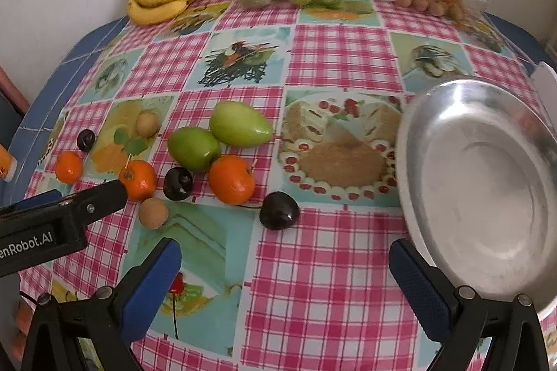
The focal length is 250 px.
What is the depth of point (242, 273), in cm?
16.3
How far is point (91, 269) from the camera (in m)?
0.171
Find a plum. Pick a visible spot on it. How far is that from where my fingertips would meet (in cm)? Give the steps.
Where the fingertips would meet: at (285, 237), depth ≈ 12.9 cm
Plum: at (279, 211), depth ≈ 16.5 cm
Forward = object depth − fingertip depth = 16.5 − 12.9 = 3.6 cm
Right of the fingertips ≈ -0.3 cm
Down from the fingertips ≈ -0.8 cm
Straight-line distance = √(forward² + right² + down²) = √(3.6² + (-0.3)² + (-0.8)²) = 3.7 cm
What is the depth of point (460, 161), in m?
0.179
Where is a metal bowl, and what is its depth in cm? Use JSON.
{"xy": [489, 175], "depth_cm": 16.9}
